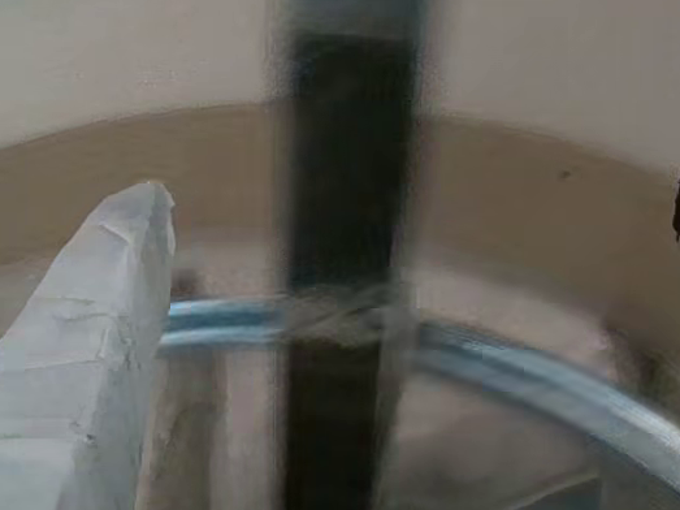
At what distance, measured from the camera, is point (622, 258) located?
13.9cm

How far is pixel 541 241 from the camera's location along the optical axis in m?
0.140

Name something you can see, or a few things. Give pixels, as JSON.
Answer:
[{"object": "strip", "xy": [345, 288]}]

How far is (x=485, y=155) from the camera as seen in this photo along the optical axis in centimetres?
14.8

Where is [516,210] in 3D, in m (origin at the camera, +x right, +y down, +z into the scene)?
(0.030, -0.008, 0.143)

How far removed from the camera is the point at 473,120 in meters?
0.152

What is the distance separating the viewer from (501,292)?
0.137 metres

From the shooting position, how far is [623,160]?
5.79 inches

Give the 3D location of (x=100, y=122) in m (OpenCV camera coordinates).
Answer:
(-0.044, -0.024, 0.155)

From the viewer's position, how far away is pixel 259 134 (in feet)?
0.504

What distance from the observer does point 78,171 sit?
0.496 feet
